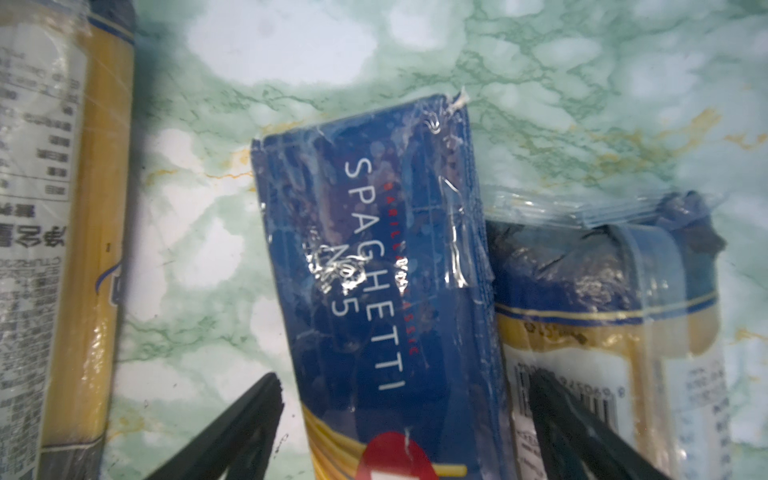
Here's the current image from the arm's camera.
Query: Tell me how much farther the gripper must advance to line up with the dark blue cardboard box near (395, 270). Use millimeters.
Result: Around 9 millimeters to go.
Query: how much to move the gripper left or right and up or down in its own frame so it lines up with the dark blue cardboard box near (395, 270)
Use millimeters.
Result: Move 1 millimeter left and 40 millimeters up.
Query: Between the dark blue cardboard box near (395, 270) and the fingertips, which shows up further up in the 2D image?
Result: The dark blue cardboard box near (395, 270) is further up in the 2D image.
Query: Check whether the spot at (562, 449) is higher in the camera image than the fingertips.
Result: No.
